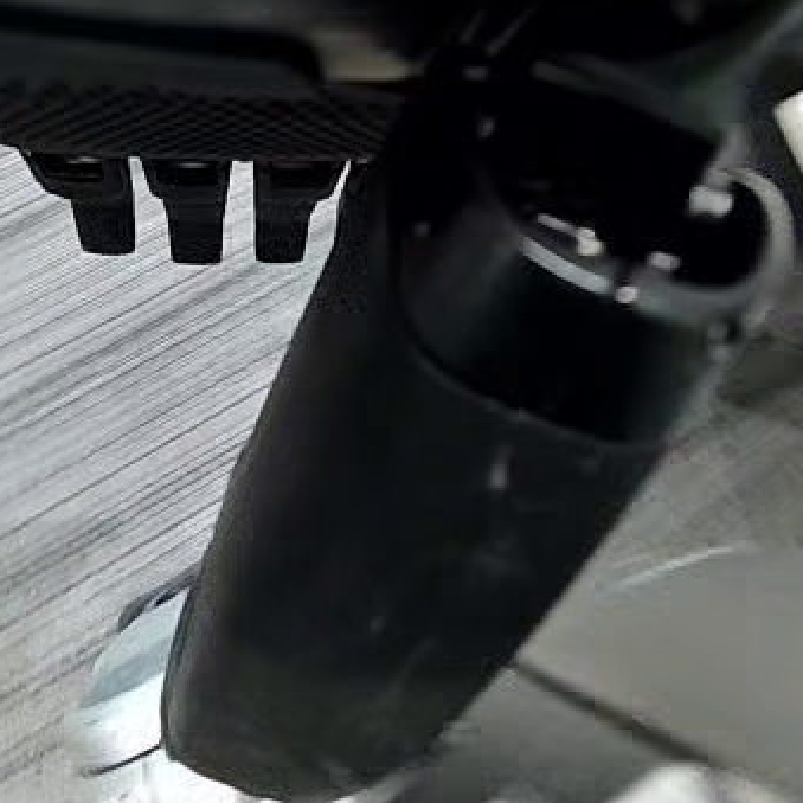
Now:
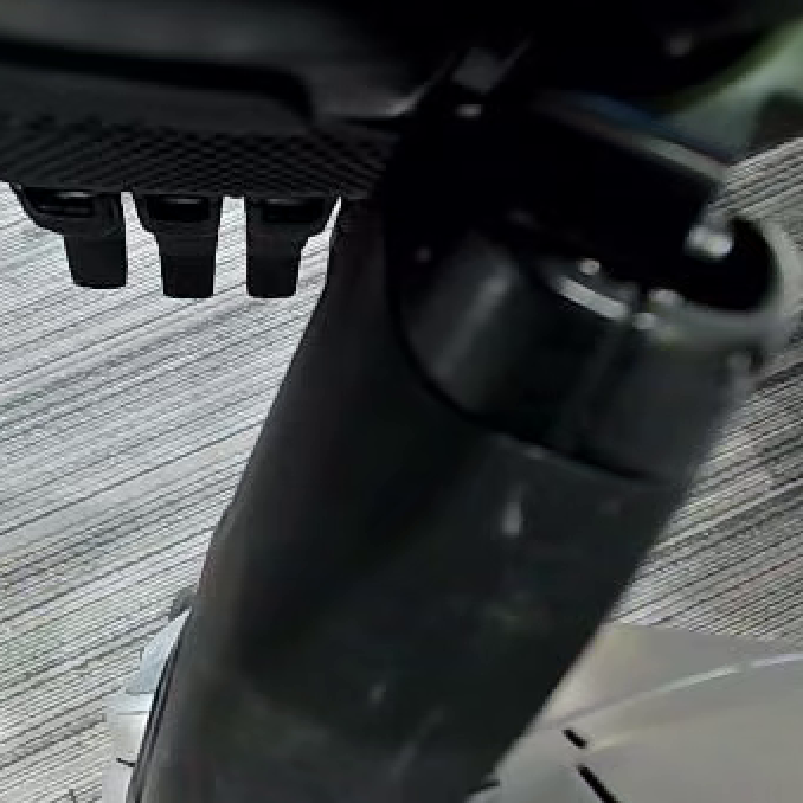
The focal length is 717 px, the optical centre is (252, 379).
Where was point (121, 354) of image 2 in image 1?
[42, 378]
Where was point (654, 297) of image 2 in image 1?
on the gripper
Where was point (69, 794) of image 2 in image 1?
out of view
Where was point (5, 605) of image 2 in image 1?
out of view
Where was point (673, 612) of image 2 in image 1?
hidden
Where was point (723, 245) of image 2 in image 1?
on the gripper
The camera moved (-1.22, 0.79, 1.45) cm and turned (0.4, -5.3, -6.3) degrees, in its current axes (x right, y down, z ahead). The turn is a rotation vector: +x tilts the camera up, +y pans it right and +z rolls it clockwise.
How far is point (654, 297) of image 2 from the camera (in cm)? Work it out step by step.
In image 1: it moves with the camera, so can't triangulate
Depth by eye ≈ 4.8 cm
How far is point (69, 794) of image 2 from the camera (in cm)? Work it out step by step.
In image 1: out of view, so can't triangulate
Depth by eye ≈ 52.8 cm
